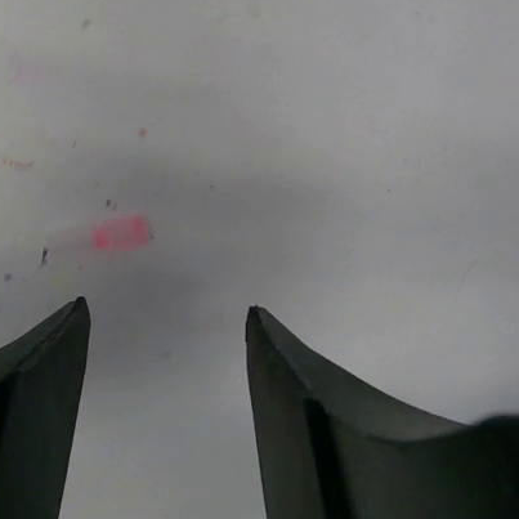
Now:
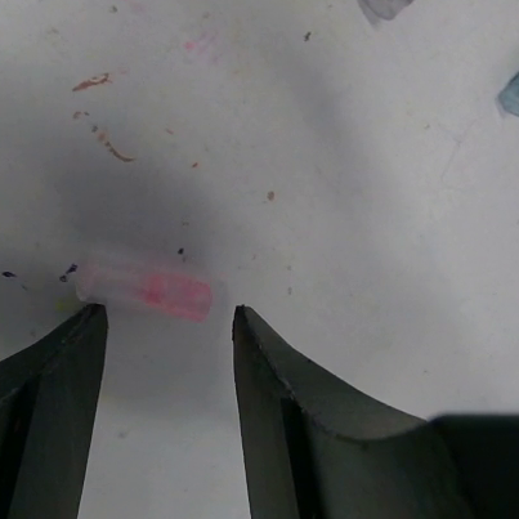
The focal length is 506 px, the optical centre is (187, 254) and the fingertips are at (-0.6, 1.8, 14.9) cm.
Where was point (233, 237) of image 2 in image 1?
[138, 173]
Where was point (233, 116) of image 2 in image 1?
[75, 101]
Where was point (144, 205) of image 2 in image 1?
[61, 187]
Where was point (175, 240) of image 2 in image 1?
[99, 197]
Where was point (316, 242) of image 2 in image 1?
[203, 143]
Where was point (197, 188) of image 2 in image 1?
[87, 157]
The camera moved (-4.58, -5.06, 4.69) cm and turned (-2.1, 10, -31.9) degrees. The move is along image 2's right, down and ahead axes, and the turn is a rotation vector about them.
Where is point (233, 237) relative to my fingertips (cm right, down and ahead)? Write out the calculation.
Same point in image 1: (138, 173)
Lens distortion: small
With the camera's turn undone = (138, 173) rotated by (2.1, -10, 31.9) degrees = (108, 114)
Disparity in x = 108 - 233 = -125 px
Pixels from centre = 108 - 187 = -79 px
Depth = (focal length * move right - pixels from centre * move ahead) / disparity = (506 * (-4.58) - (-79) * 4.69) / (-125) = (-2317.48 - (-370.51)) / (-125) = -1946.97 / (-125) = 15.6 cm
Right of the camera = (x - centre x) * depth / focal length = (233 - 187) * 15.6 / 506 = 1.4 cm
Down from the camera = (y - centre y) * depth / focal length = (237 - 254) * 15.6 / 506 = -0.5 cm
From the fingertips = (right, down, depth) - fingertips = (1.4, -0.5, 15.6) - (-0.6, 1.8, 14.9) = (2.0, -2.3, 0.7) cm
If I closed now, would that point be between the fingertips? no
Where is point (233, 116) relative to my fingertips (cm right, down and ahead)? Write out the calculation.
Same point in image 1: (75, 101)
Lens distortion: small
With the camera's turn undone = (75, 101) rotated by (2.1, -10, 31.9) degrees = (91, 12)
Disparity in x = 91 - 233 = -142 px
Pixels from centre = 91 - 187 = -96 px
Depth = (focal length * move right - pixels from centre * move ahead) / disparity = (506 * (-4.58) - (-96) * 4.69) / (-142) = (-2317.48 - (-450.24)) / (-142) = -1867.24 / (-142) = 13.1 cm
Right of the camera = (x - centre x) * depth / focal length = (233 - 187) * 13.1 / 506 = 1.2 cm
Down from the camera = (y - centre y) * depth / focal length = (116 - 254) * 13.1 / 506 = -3.6 cm
From the fingertips = (right, down, depth) - fingertips = (1.2, -3.6, 13.1) - (-0.6, 1.8, 14.9) = (1.8, -5.4, -1.8) cm
If I closed now, would that point be between the fingertips? no
